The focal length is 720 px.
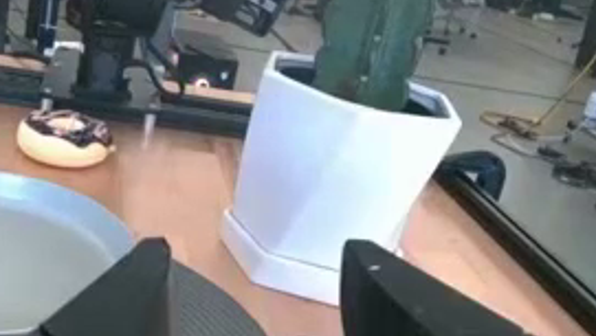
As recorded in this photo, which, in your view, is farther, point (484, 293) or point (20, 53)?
point (20, 53)

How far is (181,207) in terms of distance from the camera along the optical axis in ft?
1.89

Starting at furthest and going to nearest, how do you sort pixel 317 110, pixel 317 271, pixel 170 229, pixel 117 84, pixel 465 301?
pixel 117 84 > pixel 170 229 > pixel 317 271 > pixel 317 110 > pixel 465 301

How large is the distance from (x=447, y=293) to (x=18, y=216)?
17.40 inches

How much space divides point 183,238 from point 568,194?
3.43 m

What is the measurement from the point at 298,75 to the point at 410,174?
0.380 ft

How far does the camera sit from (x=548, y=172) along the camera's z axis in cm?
388.2

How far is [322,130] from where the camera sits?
17.61 inches

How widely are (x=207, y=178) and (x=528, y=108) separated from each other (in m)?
3.35

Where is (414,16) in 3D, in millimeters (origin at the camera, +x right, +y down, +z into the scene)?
(71, -95, 465)

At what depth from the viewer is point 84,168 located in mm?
597

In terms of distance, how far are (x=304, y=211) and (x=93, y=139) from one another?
237 mm

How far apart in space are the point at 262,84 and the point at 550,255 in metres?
0.30

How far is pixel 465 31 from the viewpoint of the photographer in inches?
165.05

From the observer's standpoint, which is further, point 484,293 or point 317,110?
point 484,293

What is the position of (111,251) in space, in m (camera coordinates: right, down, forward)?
(-0.125, 0.056, 0.464)

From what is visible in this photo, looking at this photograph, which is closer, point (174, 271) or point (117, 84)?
point (174, 271)

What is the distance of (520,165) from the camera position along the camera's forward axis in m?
3.89

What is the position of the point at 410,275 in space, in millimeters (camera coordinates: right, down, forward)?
(14, 14, 97)

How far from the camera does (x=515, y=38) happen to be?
14.082ft

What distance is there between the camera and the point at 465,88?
376.0 centimetres

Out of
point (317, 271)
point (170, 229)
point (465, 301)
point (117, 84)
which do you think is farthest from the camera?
point (117, 84)

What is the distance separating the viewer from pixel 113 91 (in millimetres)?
732
